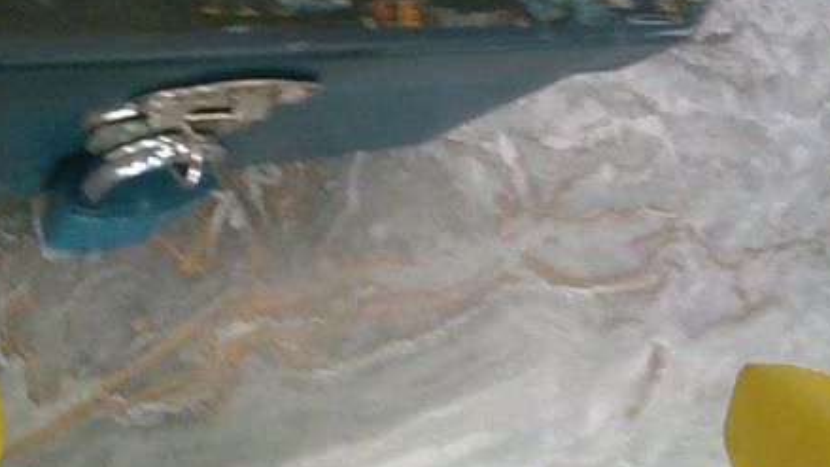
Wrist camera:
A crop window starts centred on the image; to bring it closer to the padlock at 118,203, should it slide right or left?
left
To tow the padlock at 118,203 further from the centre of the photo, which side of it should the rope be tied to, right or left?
left
